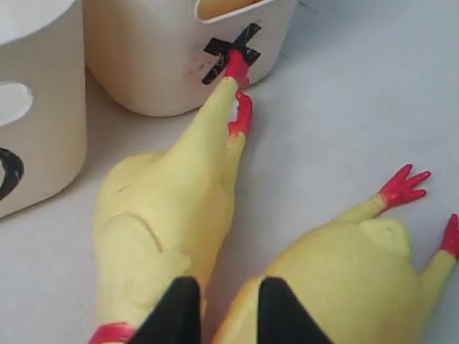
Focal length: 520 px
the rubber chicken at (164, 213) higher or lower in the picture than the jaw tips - Higher
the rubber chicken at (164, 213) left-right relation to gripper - Left
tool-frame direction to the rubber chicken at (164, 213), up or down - Down
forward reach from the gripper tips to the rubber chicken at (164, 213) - 13.3 centimeters
